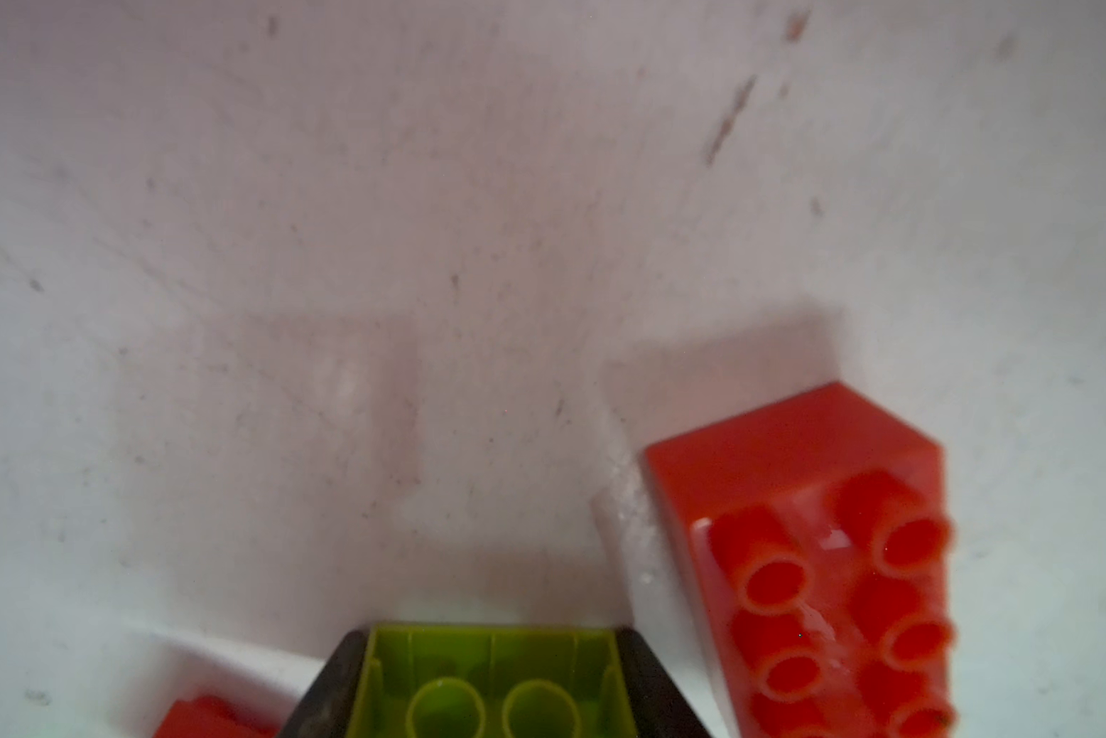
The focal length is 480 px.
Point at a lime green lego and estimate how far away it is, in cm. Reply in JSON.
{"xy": [543, 711], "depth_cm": 8.0}
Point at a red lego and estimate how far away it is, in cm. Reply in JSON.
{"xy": [799, 492], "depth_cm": 6.1}
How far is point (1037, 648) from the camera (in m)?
0.094
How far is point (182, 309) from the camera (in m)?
0.072
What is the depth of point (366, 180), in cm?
6.5
